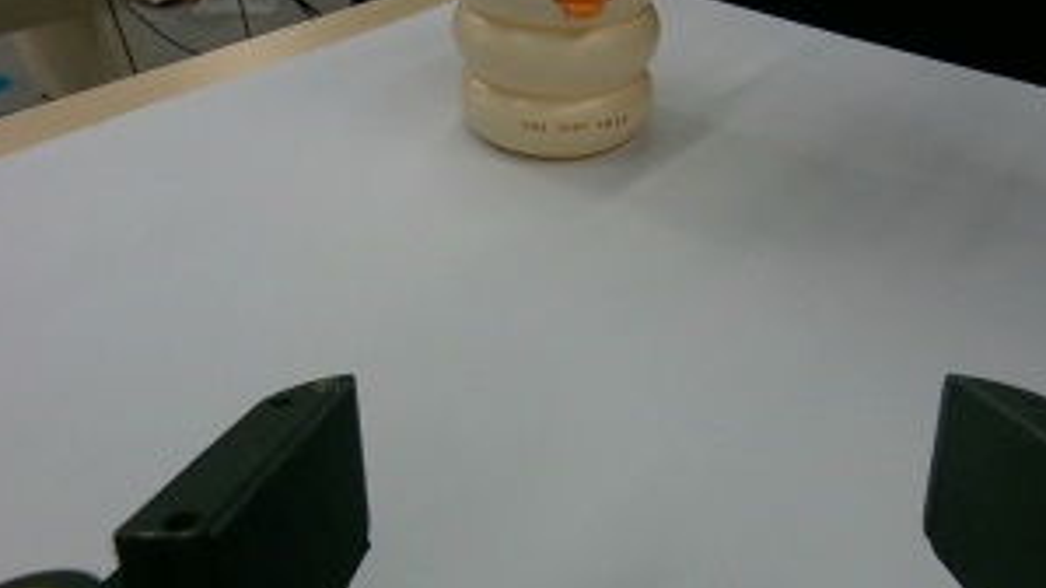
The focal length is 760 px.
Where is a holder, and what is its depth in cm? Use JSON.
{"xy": [557, 50], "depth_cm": 34.3}
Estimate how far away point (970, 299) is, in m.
0.317
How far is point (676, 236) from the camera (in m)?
0.343
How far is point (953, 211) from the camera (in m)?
0.367
